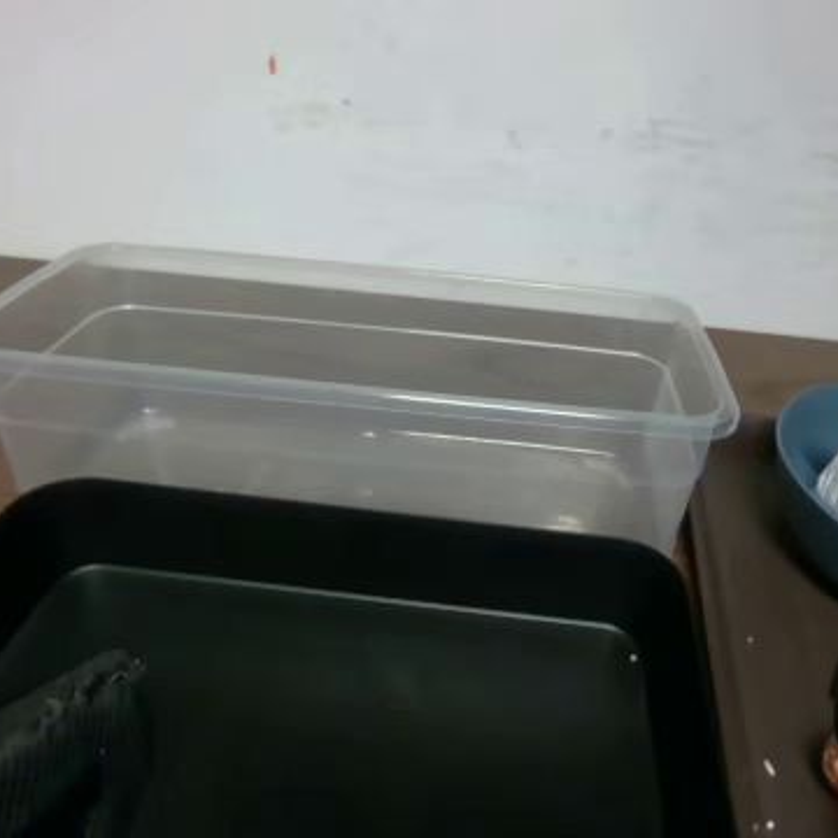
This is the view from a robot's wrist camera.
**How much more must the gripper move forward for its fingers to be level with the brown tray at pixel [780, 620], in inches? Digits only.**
7.6

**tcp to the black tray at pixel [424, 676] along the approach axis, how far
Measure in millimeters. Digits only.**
151

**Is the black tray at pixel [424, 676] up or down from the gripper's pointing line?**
down

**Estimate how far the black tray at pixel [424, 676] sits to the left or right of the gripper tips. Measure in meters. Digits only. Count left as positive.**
0.025

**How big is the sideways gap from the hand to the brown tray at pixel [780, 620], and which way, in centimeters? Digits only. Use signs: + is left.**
-13.1

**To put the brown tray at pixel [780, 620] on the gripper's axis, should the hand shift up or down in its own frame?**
down

